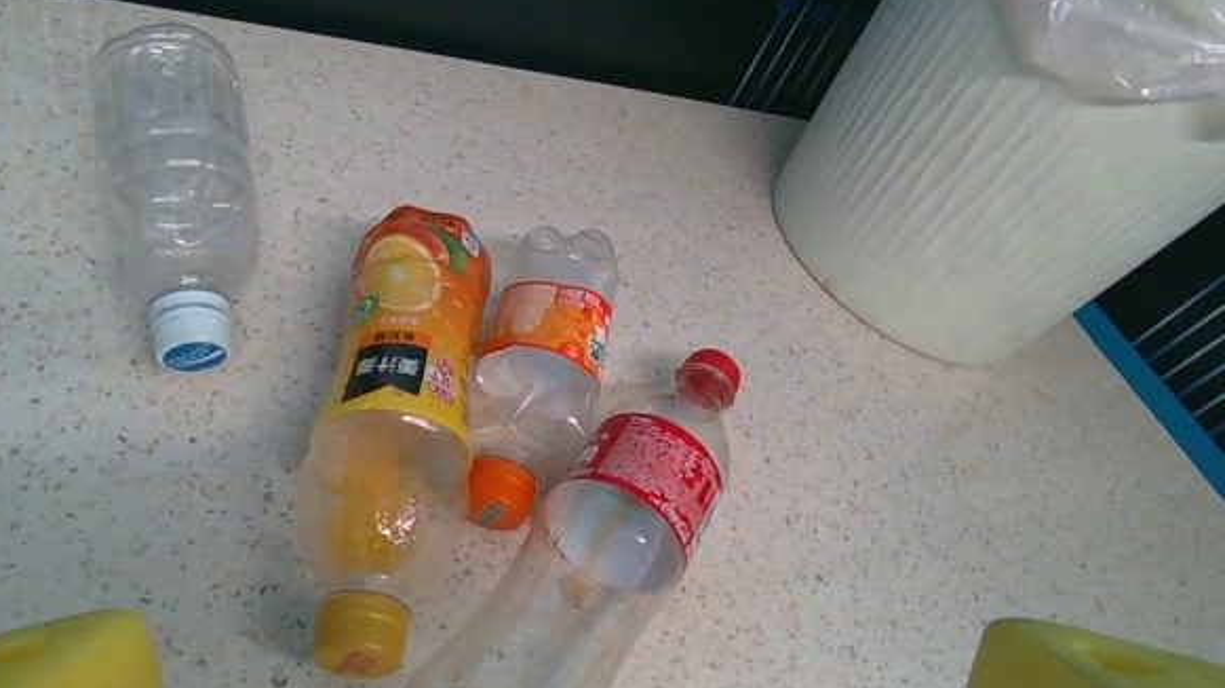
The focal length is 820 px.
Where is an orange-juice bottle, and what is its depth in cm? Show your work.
Position in the image: (389, 454)
Endpoints: (313, 434), (468, 451)
Size in pixels = √((468 − 313)² + (451 − 434)²) = 156 px
True size ≈ 5.7 cm
Distance = focal length × true size / size in pixels = 820 × 5.7 / 156 = 30.0 cm
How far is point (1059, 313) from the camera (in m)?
0.517
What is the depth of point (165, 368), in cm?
33.3
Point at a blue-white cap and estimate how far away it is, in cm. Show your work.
Position in the image: (192, 317)
Endpoints: (190, 290), (190, 372)
Size in pixels = 372 − 290 = 82 px
True size ≈ 3.4 cm
Distance = focal length × true size / size in pixels = 820 × 3.4 / 82 = 34.0 cm
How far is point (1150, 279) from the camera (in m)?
0.686
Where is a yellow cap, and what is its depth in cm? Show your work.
Position in the image: (361, 623)
Endpoints: (315, 627), (404, 642)
Size in pixels = √((404 − 315)² + (642 − 627)²) = 90 px
True size ≈ 2.9 cm
Distance = focal length × true size / size in pixels = 820 × 2.9 / 90 = 26.4 cm
